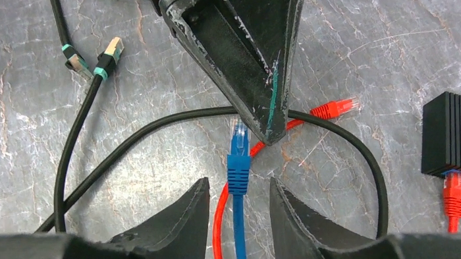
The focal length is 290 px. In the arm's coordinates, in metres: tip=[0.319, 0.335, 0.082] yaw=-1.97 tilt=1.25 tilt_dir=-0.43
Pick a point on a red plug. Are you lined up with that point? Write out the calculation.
Red plug: at (454, 183)
Going straight down, the gripper lands at: (238, 187)
Gap right in the image ≈ 0.171 m
Gap up in the image ≈ 0.018 m
Image right, in the arm's axes = (cos(yaw), sin(yaw)) = (cos(-1.97), sin(-1.97)) = (-0.389, -0.921)
Image up, in the arm's axes = (-sin(yaw), cos(yaw)) = (0.921, -0.389)
Move = gap right * image right + gap up * image up = 0.171 * (-0.389, -0.921) + 0.018 * (0.921, -0.389) = (-0.050, -0.164) m
Goal = tip + move = (0.319, 0.335) + (-0.050, -0.164) = (0.269, 0.171) m
Distance to move = sqrt((-0.050)^2 + (-0.164)^2) = 0.171 m
Lined up (within 0.02 m)? 0.171 >= 0.02, so no
